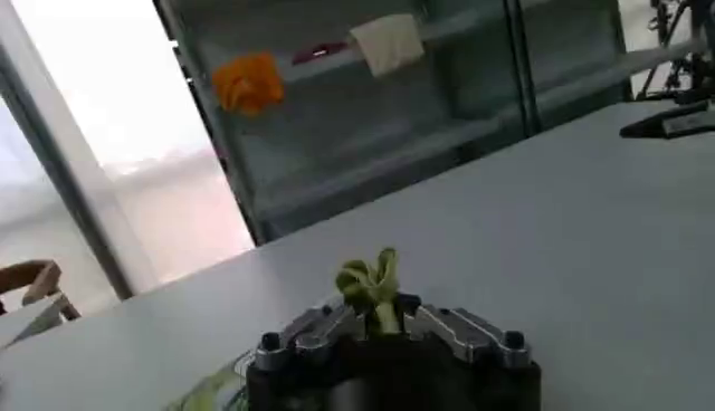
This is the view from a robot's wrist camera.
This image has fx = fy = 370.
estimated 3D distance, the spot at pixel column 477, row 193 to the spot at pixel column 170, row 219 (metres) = 1.51
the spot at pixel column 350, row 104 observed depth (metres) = 1.52
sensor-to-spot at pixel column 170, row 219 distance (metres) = 1.65
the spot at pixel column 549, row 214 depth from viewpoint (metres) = 0.41
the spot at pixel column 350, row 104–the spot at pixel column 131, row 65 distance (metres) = 0.89
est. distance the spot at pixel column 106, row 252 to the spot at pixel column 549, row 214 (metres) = 1.79
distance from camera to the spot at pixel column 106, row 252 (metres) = 1.60
